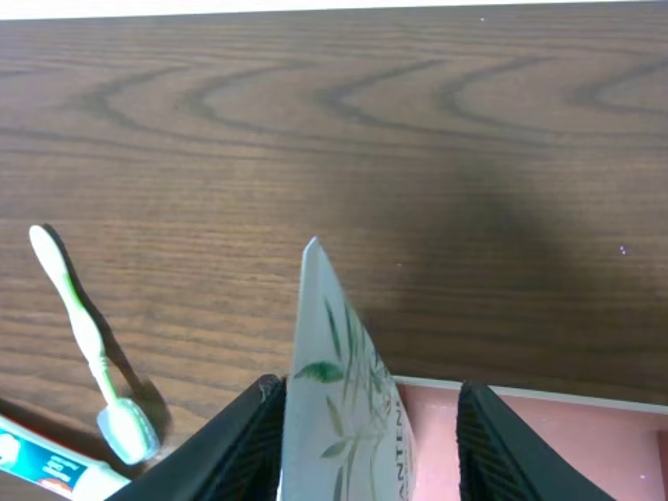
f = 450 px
(1) Checking alignment with the toothbrush at pixel (128, 433): does the arm go left or right?
Solution: Left.
(2) In the hand cam, gripper up or down to aim squarely at the toothbrush at pixel (128, 433)?
Solution: Down.
(3) Tool tip moves 10 inches along its heading. Still short of the toothbrush at pixel (128, 433) afterwards?
Solution: No.
